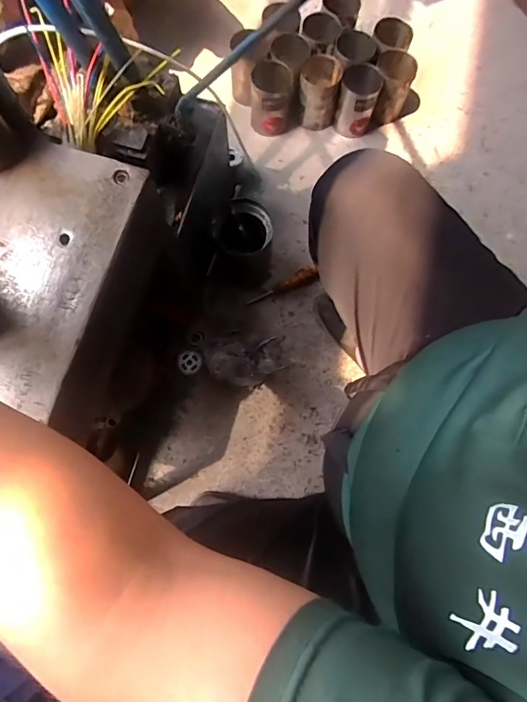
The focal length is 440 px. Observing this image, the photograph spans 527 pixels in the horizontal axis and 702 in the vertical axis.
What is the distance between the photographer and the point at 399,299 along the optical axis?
502 mm

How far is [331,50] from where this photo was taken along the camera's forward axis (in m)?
0.99

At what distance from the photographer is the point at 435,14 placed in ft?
3.71

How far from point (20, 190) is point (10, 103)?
98 mm

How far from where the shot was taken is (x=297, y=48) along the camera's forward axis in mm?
1038

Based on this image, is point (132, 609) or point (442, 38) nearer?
point (132, 609)

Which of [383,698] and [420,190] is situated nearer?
[383,698]

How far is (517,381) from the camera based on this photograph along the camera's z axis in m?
0.32

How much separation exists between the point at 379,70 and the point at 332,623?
1.09 metres

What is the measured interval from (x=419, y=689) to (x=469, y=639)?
0.135ft

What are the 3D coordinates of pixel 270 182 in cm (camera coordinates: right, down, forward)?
(1.7, -40.3, 104.7)

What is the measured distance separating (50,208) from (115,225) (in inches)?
3.28

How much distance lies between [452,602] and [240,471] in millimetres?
661

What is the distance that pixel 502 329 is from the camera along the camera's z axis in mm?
382

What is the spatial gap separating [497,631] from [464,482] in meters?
0.09

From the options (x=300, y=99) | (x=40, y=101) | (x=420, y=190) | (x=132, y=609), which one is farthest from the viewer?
(x=300, y=99)

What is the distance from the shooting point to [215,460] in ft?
2.87

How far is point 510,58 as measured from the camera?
43.08 inches

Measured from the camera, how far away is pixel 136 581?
0.684 feet

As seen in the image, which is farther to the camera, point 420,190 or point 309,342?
point 309,342

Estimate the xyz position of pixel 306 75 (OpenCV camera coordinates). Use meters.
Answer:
(0.097, -0.625, 0.995)

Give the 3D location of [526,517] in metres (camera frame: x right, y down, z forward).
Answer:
(0.133, 0.084, 0.222)

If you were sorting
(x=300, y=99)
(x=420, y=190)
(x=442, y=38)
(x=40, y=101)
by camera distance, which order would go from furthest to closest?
1. (x=442, y=38)
2. (x=300, y=99)
3. (x=40, y=101)
4. (x=420, y=190)
